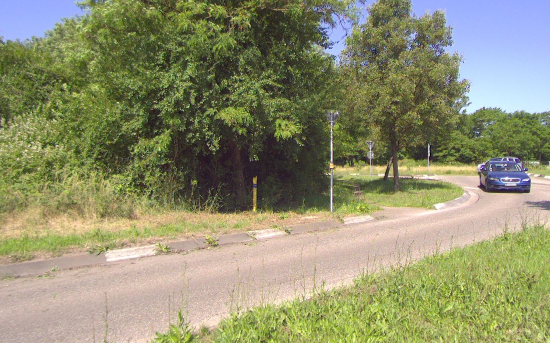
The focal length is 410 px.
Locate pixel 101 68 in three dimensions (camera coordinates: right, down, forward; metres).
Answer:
(-5.77, -3.29, 13.24)

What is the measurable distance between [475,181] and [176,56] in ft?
65.3

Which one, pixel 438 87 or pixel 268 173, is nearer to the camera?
pixel 268 173

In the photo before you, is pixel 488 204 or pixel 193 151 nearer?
pixel 193 151

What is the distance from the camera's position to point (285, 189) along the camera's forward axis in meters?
16.8

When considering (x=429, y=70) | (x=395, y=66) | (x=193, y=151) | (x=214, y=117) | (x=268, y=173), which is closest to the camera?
(x=214, y=117)

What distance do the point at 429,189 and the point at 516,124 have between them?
41.3 m

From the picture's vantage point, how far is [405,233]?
8.20m

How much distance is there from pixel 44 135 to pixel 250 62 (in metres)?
7.58

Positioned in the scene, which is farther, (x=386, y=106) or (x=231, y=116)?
(x=386, y=106)

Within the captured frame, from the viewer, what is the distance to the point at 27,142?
13.0 m

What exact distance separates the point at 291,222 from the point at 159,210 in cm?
363

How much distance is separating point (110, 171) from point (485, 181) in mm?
17172

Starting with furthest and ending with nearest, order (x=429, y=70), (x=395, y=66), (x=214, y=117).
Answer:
(x=395, y=66) → (x=429, y=70) → (x=214, y=117)

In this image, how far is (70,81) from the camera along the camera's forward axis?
62.8 ft

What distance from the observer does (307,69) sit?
13.5m

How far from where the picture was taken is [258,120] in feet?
35.3

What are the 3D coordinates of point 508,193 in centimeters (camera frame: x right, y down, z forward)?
(954, 88, 1700)

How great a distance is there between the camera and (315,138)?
1369 centimetres

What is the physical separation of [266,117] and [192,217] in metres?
2.94

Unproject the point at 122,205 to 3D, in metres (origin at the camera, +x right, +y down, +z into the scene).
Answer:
(-3.69, 0.77, 9.71)

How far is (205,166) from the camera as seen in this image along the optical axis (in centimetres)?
1307

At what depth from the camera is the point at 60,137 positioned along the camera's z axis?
13402 mm
